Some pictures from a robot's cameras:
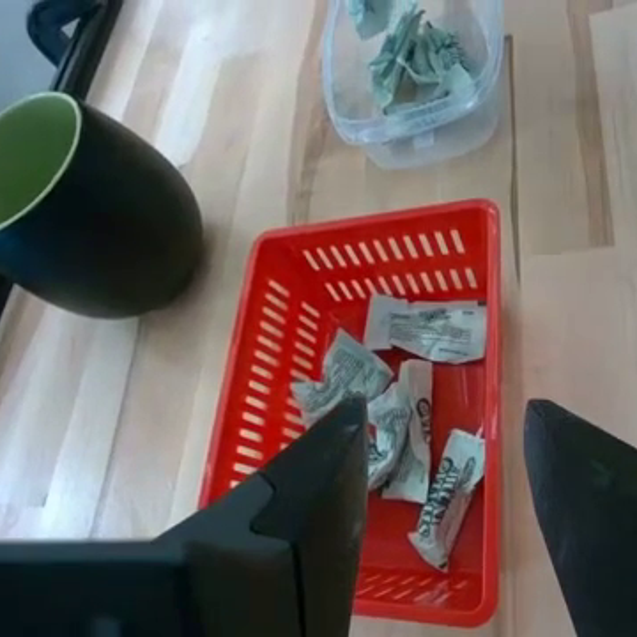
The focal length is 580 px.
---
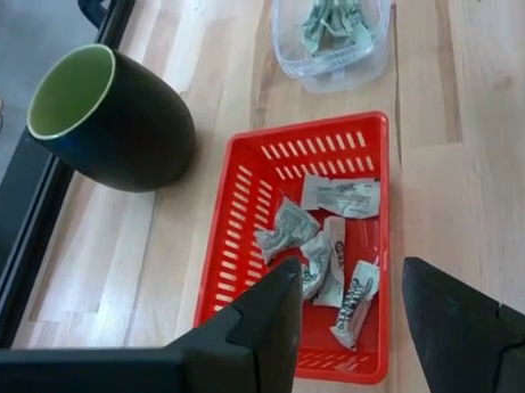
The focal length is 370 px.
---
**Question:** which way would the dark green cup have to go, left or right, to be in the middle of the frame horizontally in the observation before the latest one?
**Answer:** Right.

